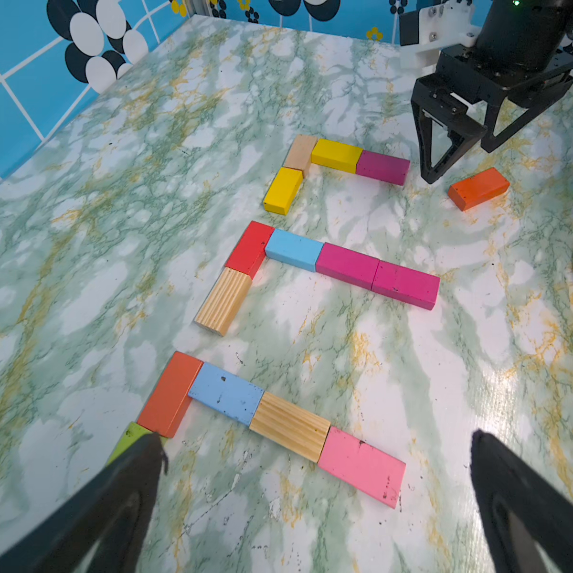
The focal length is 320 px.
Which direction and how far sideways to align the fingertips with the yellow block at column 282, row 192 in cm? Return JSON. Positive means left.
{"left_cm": 3.0}
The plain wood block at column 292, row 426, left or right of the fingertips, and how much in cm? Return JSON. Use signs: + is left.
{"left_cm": 1.3}
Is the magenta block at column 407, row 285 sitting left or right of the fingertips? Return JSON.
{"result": "right"}
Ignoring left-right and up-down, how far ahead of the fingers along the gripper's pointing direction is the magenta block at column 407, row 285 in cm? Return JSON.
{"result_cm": 20.7}
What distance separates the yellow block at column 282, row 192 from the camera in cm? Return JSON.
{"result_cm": 38.0}
